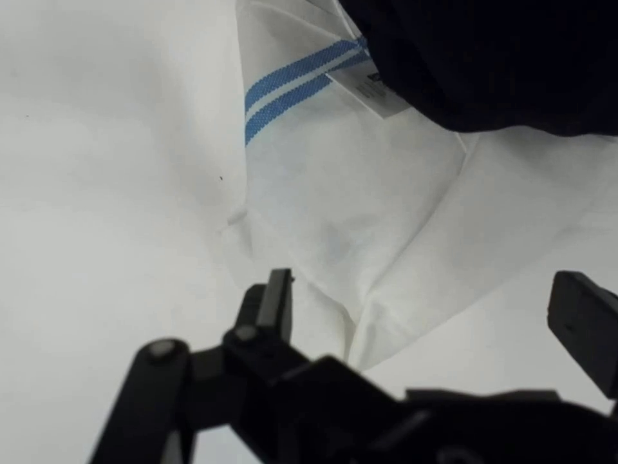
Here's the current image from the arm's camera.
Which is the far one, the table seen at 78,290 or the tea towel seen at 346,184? the table
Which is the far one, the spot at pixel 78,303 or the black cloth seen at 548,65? the spot at pixel 78,303
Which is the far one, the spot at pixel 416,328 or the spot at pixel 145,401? the spot at pixel 416,328
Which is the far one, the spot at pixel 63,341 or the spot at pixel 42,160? the spot at pixel 63,341
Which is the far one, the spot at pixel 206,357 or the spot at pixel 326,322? the spot at pixel 326,322
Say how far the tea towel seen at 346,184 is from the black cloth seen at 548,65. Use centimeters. 13.9cm
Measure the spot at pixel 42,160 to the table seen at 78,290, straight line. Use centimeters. 11.3cm
